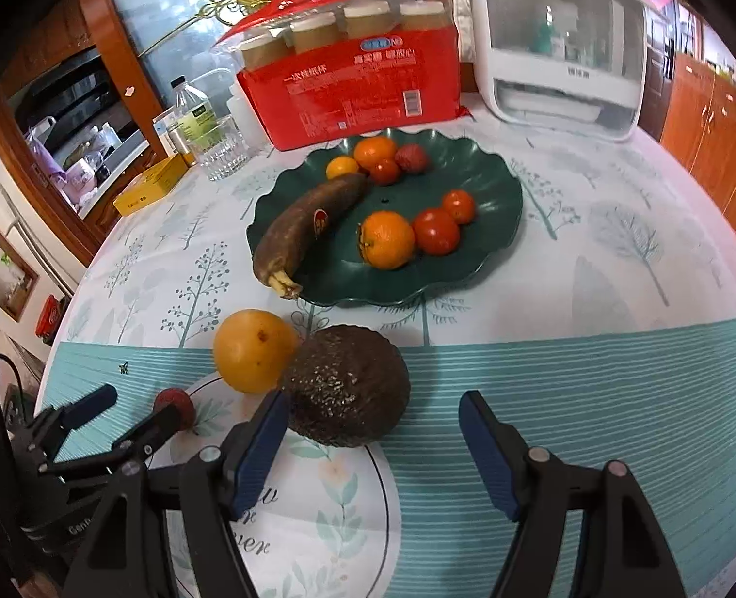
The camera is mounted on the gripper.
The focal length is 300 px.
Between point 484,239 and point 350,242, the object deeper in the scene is point 350,242.
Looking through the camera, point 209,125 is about 44.2 cm away.
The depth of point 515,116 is 32.5 cm.
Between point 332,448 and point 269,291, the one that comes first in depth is point 332,448.
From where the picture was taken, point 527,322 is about 17.3 cm away.
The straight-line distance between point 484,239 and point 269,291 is 17.2 cm.
